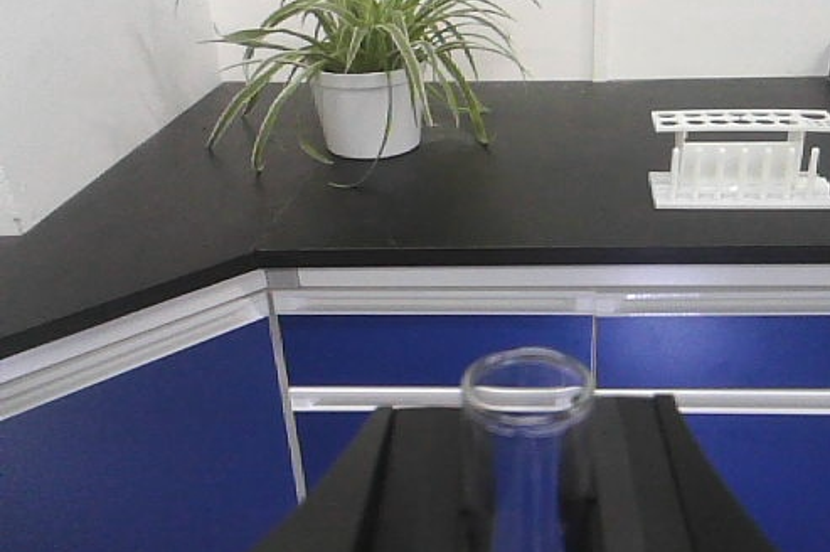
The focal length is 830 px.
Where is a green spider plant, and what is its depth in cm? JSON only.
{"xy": [416, 12], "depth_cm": 113.9}
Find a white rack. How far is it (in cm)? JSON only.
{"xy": [712, 172], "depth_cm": 103.3}
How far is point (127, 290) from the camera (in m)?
0.849
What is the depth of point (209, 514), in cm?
102.8
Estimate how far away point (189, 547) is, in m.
1.022
